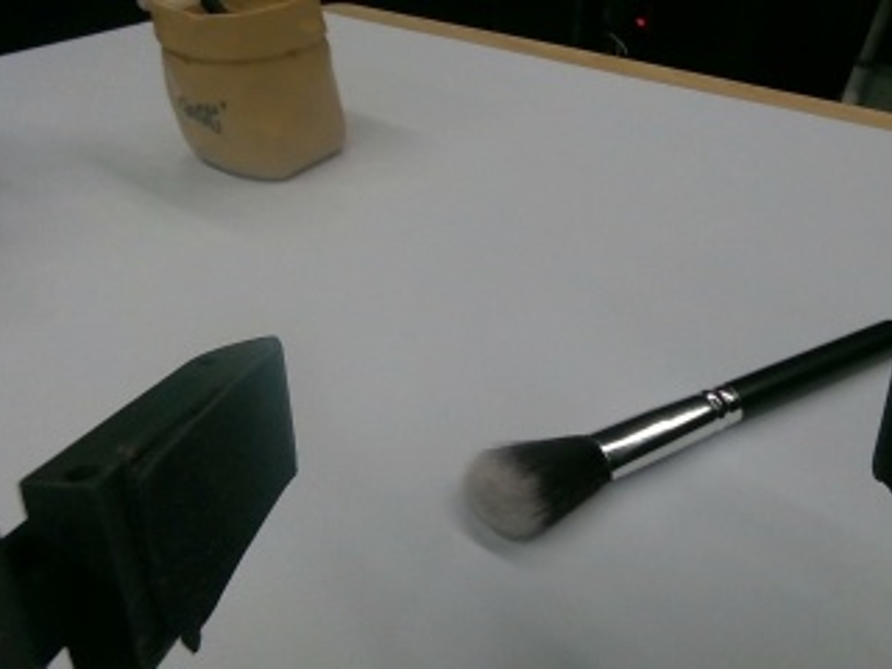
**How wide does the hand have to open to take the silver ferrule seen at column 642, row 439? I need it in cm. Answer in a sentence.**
A grasp on the silver ferrule seen at column 642, row 439 requires a jaw opening of about 1.2 cm.

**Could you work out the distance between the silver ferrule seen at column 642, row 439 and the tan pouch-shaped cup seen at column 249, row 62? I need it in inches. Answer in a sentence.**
Between the silver ferrule seen at column 642, row 439 and the tan pouch-shaped cup seen at column 249, row 62, the distance is 9.3 in.

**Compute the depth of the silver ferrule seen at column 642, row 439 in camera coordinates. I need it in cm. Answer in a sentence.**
In this image, the depth of the silver ferrule seen at column 642, row 439 is roughly 16.1 cm.

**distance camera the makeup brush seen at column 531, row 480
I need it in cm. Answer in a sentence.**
The z-distance from the camera to the makeup brush seen at column 531, row 480 is 14.7 cm.

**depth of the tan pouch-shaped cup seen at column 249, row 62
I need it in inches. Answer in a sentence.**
Along the camera's viewing axis, the tan pouch-shaped cup seen at column 249, row 62 is 10.4 in out.

